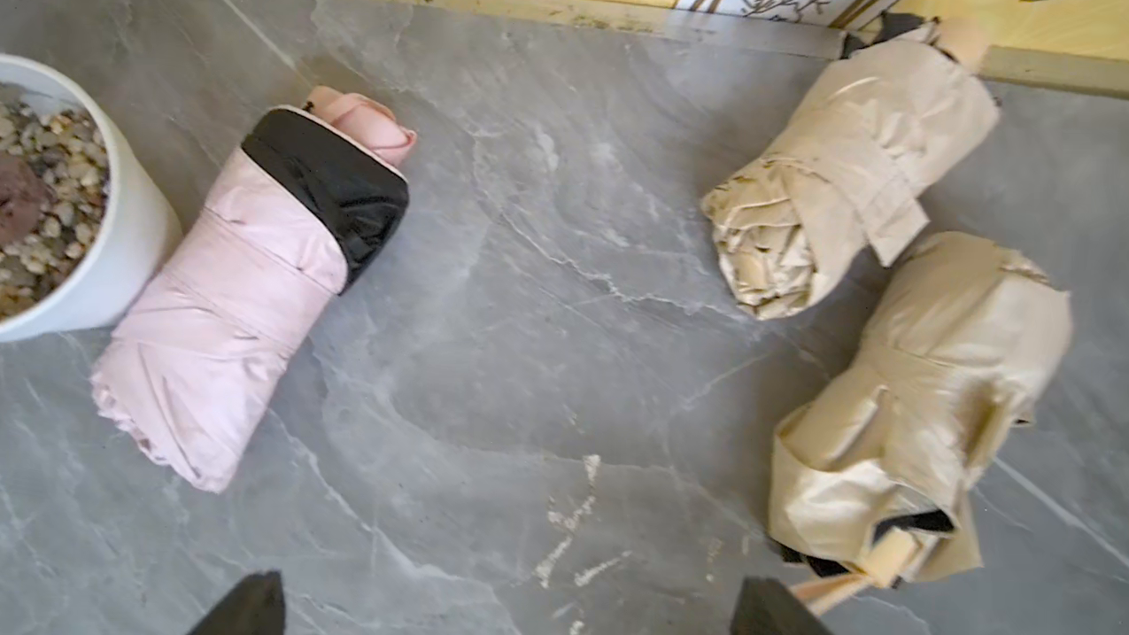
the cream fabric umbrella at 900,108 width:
3.0 inches.
